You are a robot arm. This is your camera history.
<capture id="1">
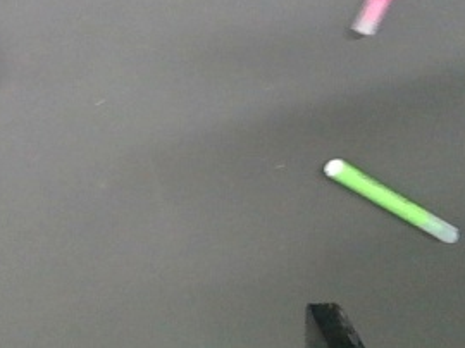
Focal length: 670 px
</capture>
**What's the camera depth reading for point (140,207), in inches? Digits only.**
22.4

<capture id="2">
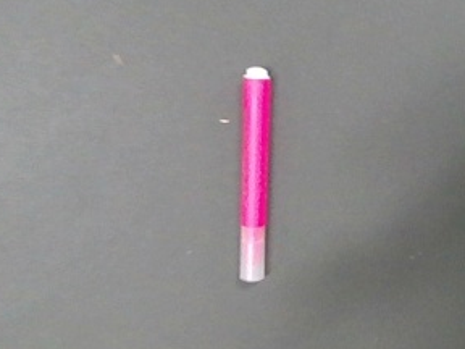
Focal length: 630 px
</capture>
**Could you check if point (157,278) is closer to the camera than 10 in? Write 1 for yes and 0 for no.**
0

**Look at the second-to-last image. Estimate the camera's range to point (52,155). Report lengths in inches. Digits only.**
21.2

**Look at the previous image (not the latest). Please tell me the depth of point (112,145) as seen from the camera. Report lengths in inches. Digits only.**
21.4

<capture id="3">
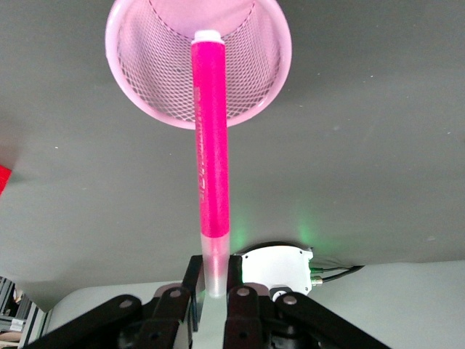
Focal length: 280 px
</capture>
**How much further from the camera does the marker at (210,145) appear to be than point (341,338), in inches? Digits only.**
1.4

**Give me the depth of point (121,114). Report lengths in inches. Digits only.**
11.4

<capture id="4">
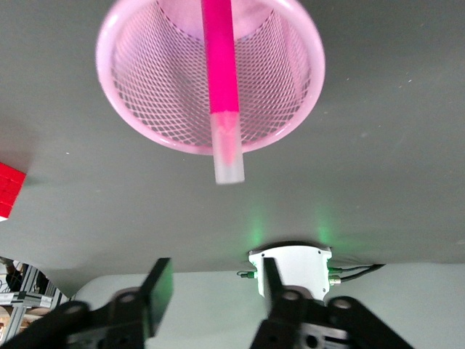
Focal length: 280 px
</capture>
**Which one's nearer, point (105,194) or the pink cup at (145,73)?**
pink cup at (145,73)

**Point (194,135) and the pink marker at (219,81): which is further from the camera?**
point (194,135)

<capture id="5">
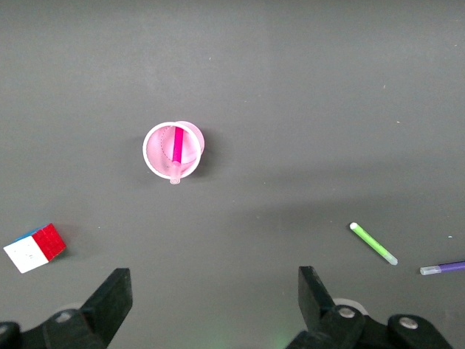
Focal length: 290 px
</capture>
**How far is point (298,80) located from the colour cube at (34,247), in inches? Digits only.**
22.6

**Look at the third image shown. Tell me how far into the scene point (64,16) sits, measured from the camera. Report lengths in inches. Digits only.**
8.2

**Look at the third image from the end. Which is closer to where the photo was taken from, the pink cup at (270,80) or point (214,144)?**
point (214,144)

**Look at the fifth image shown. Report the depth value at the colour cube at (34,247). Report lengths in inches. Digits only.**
20.8

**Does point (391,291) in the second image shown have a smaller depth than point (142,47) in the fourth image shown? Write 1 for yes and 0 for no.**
0

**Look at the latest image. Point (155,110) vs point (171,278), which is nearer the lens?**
point (155,110)

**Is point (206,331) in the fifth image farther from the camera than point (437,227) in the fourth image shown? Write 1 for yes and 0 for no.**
1

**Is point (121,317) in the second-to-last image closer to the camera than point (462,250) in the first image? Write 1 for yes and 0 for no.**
1

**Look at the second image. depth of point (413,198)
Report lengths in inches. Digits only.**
15.9

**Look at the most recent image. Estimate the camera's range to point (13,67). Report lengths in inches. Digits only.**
20.1

